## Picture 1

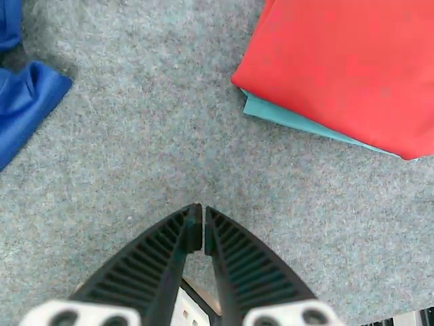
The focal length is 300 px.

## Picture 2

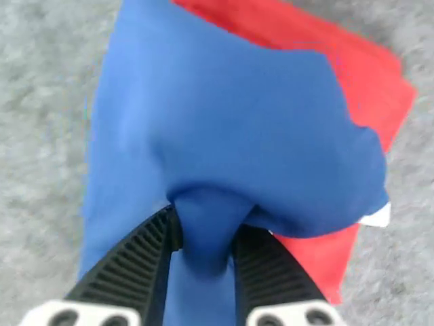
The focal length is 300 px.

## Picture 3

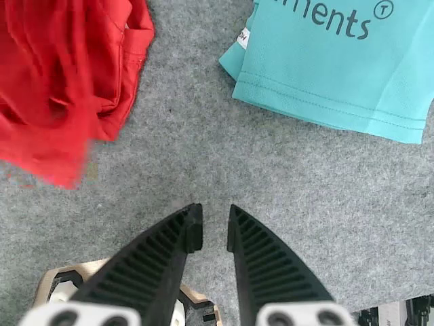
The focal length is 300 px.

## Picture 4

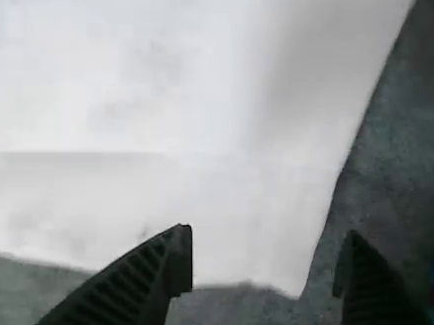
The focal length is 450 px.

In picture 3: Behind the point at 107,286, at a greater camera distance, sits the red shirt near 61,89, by 113 millimetres.
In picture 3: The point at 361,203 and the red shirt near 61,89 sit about 240 millimetres from each other.
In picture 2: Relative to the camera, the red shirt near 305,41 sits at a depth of 202 millimetres.
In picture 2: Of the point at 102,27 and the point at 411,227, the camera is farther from the point at 411,227.
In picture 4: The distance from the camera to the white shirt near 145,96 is 166 millimetres.
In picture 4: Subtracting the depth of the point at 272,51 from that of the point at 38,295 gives 60 millimetres.
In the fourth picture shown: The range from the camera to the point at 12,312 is 223 millimetres.
